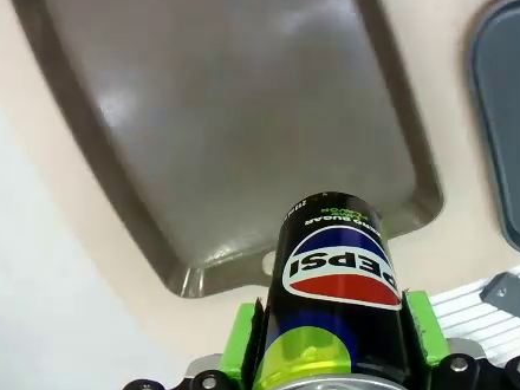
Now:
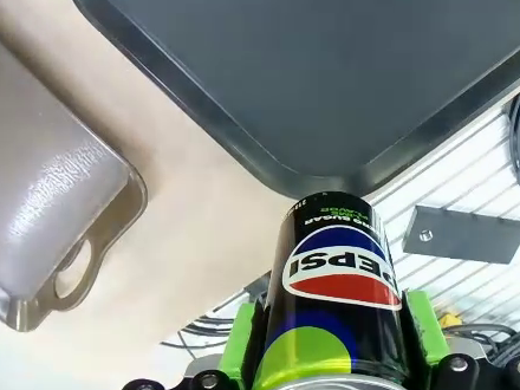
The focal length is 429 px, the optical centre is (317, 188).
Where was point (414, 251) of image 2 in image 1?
[488, 301]
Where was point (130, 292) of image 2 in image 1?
hidden
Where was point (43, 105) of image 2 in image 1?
[376, 119]
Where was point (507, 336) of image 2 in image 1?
hidden
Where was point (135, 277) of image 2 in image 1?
hidden
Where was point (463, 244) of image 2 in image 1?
[519, 304]
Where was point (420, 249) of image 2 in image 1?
[492, 301]
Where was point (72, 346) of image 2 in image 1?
[219, 320]
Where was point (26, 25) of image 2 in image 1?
[401, 55]
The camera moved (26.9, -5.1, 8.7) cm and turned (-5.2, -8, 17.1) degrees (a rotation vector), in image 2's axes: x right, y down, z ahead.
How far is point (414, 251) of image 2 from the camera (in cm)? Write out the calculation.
Match in image 1: (488, 301)
Lens distortion: too large to triangulate
Depth ≈ 50.1 cm
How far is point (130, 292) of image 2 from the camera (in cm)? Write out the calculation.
Match in image 1: hidden, so can't triangulate
Depth ≈ 34.9 cm
